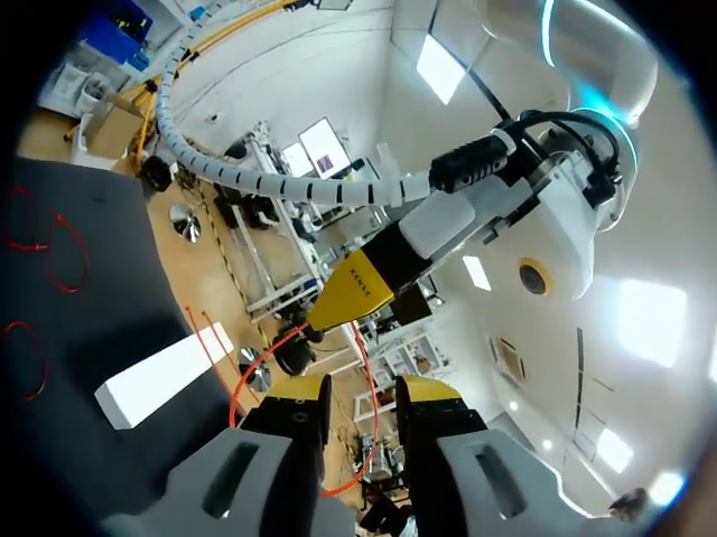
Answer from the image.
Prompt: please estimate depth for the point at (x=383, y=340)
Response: Looks like 196.0 in.

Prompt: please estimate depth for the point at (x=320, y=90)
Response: Looks like 93.4 in.

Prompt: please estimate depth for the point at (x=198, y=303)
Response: Looks like 53.6 in.

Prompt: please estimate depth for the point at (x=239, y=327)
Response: Looks like 67.2 in.

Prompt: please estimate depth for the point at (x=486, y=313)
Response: Looks like 149.1 in.

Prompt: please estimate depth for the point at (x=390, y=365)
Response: Looks like 175.6 in.

